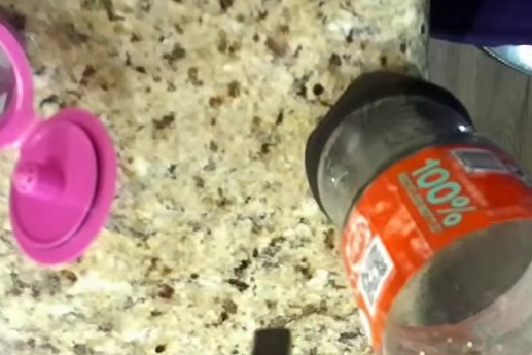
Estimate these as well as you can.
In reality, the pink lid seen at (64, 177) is 32 mm wide.
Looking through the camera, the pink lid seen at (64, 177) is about 247 mm away.
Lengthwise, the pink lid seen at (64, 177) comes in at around 51 mm.
